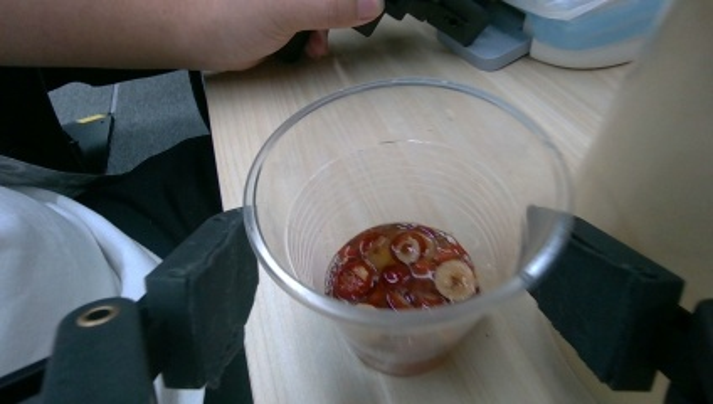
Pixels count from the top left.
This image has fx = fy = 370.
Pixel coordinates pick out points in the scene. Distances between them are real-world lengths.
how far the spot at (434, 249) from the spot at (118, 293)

Best guess: 179 mm.

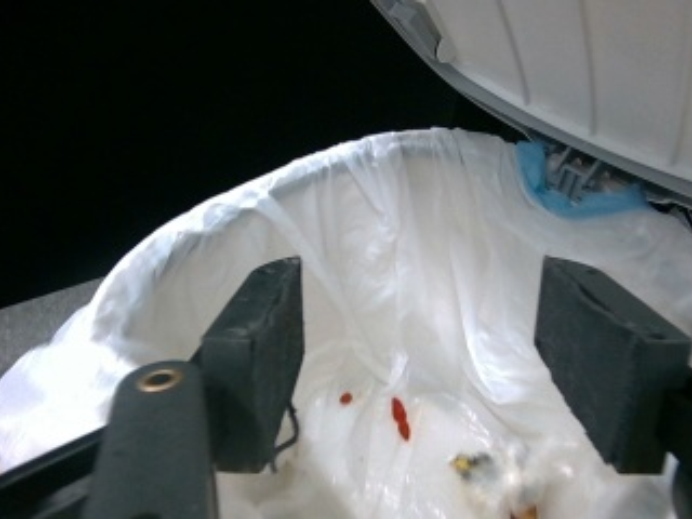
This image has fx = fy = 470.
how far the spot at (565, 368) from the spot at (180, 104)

Best guess: 901 mm.

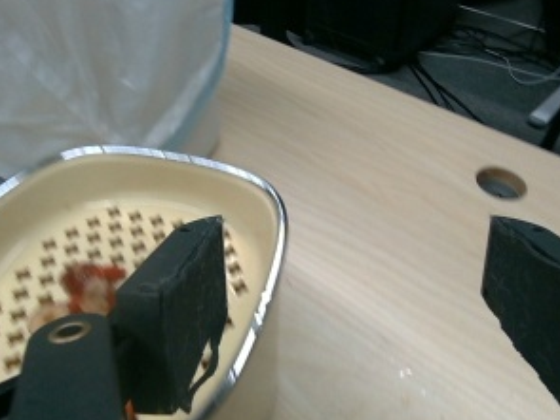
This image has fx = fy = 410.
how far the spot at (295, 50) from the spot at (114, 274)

Best guess: 478 mm.

